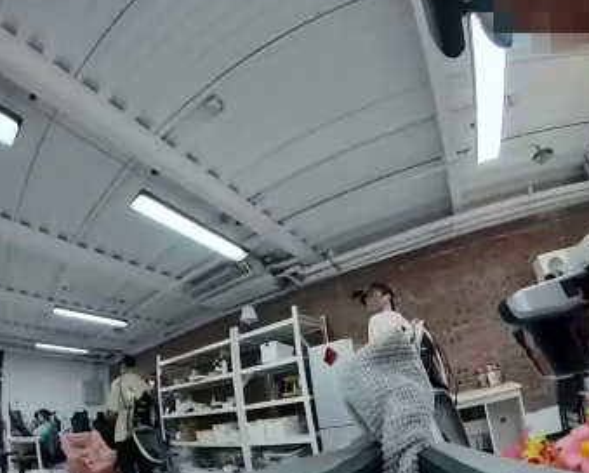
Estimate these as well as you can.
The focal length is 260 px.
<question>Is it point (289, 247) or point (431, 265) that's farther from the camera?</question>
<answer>point (289, 247)</answer>
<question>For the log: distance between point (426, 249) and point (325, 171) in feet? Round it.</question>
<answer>5 feet</answer>
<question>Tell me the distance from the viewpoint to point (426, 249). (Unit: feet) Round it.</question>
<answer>10 feet</answer>
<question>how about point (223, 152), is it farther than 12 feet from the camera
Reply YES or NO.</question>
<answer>NO</answer>
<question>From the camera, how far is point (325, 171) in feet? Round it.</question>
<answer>9 feet</answer>
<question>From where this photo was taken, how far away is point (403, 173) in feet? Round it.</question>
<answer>8 feet</answer>
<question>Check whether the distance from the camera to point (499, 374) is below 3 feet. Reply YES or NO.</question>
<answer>NO</answer>
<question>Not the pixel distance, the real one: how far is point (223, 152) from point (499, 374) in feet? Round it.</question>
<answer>11 feet</answer>
